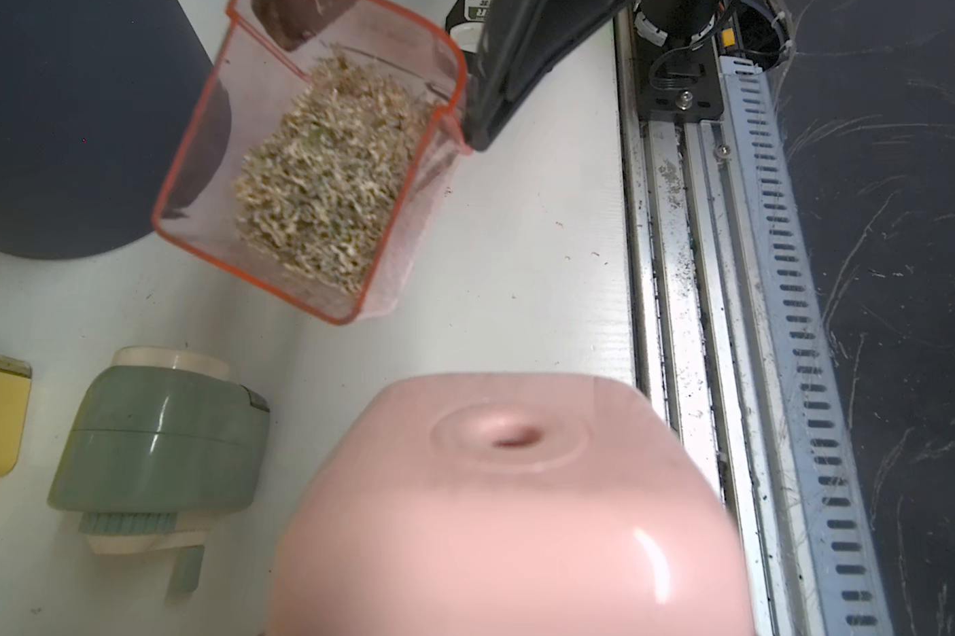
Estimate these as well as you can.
Question: More than 50 millimeters wide: is that true of the green pencil sharpener near (162, 455)?
Answer: Yes.

